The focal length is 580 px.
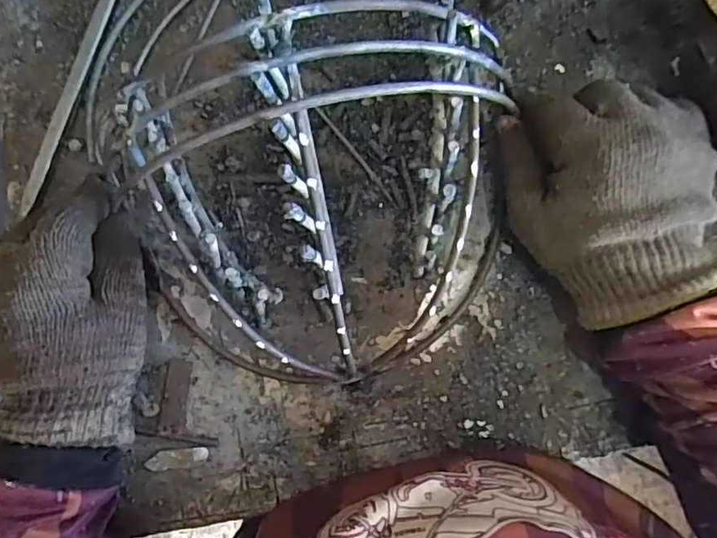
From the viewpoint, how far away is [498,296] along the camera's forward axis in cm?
37.3

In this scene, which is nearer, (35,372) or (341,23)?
(35,372)

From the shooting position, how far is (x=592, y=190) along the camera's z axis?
0.30 meters

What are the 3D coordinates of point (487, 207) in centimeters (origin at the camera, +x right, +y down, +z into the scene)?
(8.1, -3.9, 37.8)

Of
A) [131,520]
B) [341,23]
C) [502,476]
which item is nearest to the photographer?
[502,476]

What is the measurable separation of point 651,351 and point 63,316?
0.983ft

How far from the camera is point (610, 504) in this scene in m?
0.32

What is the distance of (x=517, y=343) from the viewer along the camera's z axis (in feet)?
1.21

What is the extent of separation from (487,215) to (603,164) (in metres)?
0.09

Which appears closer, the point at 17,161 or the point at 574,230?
the point at 574,230

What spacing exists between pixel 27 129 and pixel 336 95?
232mm

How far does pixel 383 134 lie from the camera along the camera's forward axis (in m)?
0.38

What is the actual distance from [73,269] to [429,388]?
21.9 cm

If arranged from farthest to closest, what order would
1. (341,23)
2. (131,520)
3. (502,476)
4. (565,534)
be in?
1. (341,23)
2. (131,520)
3. (502,476)
4. (565,534)

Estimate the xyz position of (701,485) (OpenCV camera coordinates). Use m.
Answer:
(0.173, 0.110, 0.310)

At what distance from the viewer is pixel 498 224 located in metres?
0.37

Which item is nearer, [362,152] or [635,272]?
[635,272]

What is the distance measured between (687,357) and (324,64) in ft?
0.88

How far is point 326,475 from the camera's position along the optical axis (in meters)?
0.35

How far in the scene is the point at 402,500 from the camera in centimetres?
27.7

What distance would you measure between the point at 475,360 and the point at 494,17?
0.22m

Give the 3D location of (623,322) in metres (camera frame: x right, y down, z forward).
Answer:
(0.139, 0.029, 0.319)

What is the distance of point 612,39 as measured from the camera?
1.268 ft
